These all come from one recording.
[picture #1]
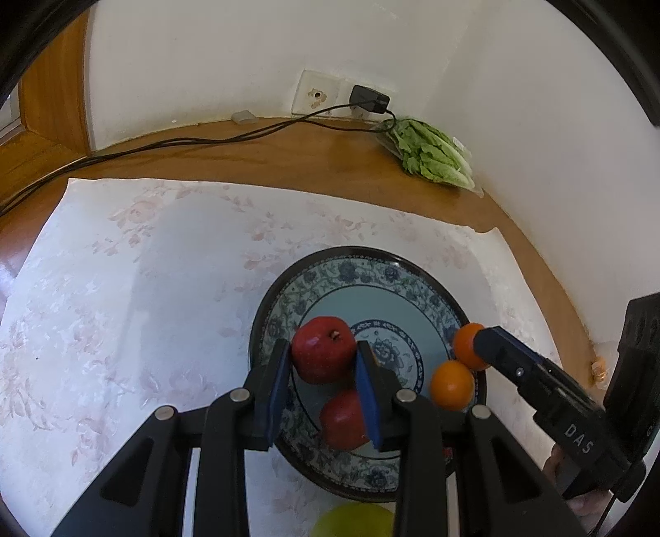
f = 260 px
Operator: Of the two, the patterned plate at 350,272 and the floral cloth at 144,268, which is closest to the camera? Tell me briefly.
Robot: The floral cloth, it seems.
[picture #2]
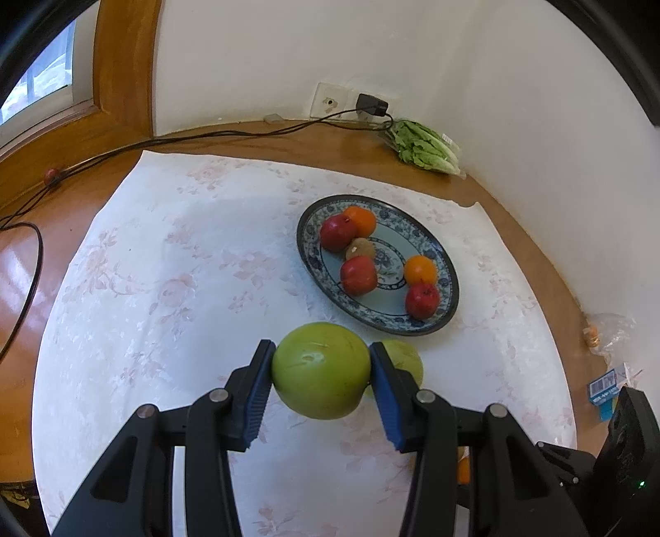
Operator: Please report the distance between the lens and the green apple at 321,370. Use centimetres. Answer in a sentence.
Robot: The camera is 9.3 centimetres from the green apple at 321,370.
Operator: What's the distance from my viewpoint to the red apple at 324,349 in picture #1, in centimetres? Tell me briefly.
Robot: About 10.7 centimetres from the camera.
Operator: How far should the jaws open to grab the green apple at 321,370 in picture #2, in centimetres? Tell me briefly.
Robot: Around 4.0 centimetres, I'd say.
